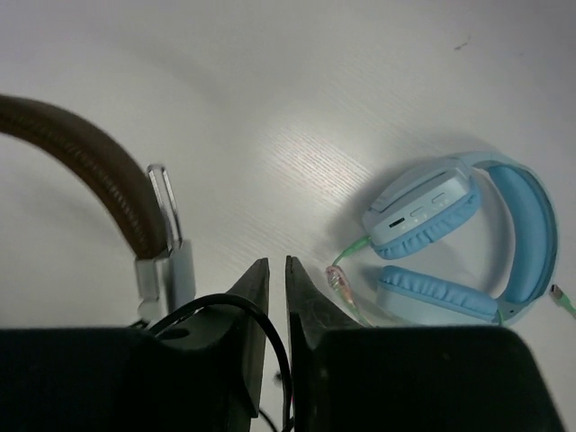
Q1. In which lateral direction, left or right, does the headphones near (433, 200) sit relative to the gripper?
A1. right

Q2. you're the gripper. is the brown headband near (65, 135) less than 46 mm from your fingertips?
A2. no

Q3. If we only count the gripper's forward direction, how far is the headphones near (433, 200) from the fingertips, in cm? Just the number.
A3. 12.5

